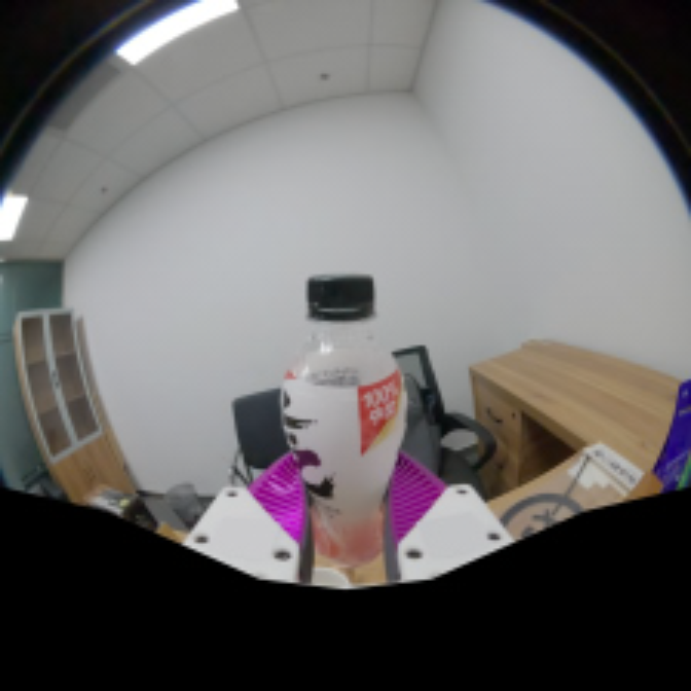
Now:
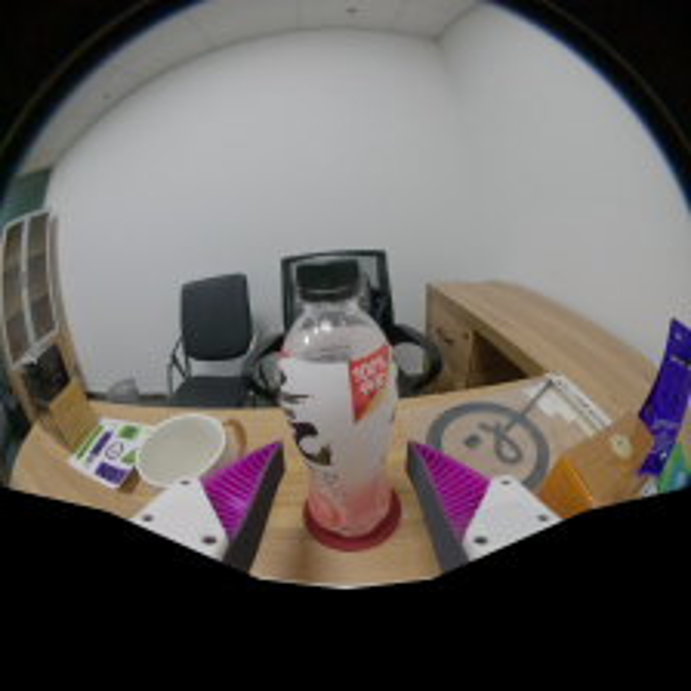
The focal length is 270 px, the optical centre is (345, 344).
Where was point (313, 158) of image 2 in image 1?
[336, 260]
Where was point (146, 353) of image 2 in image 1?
[201, 459]
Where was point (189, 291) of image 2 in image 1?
[241, 405]
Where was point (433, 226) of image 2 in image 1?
[462, 303]
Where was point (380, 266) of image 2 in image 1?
[424, 363]
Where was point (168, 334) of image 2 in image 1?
[222, 443]
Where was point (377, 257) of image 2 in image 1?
[419, 353]
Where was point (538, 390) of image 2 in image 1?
[579, 467]
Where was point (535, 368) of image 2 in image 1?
[577, 442]
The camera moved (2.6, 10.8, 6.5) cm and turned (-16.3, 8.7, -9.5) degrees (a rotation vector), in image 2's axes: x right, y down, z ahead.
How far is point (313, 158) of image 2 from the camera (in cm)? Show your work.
Same point in image 1: (336, 260)
Lens distortion: too large to triangulate
Estimated depth ≈ 113.0 cm
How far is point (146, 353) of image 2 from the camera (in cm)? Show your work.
Same point in image 1: (201, 459)
Lens distortion: too large to triangulate
Estimated depth ≈ 146.5 cm
